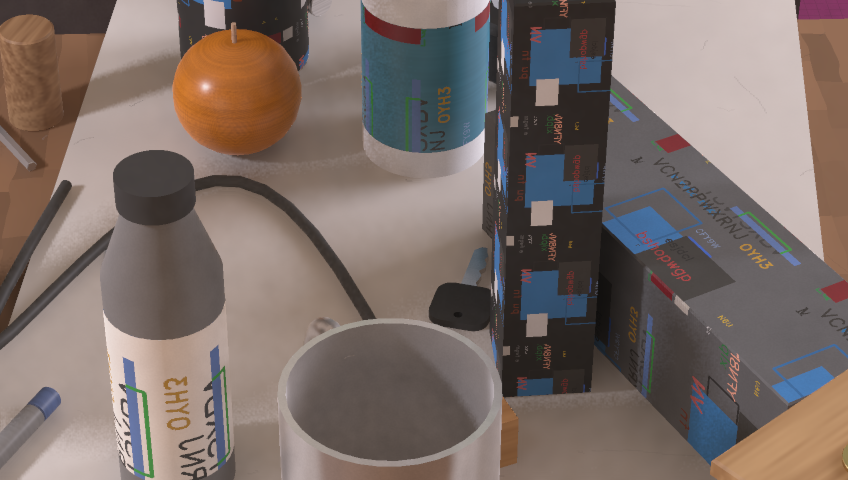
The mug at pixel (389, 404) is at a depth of 89.8 centimetres.
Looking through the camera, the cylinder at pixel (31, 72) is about 111.3 centimetres away.
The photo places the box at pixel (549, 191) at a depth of 91.0 centimetres.
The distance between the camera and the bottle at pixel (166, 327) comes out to 86.2 centimetres.
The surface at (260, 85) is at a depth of 108.1 centimetres.
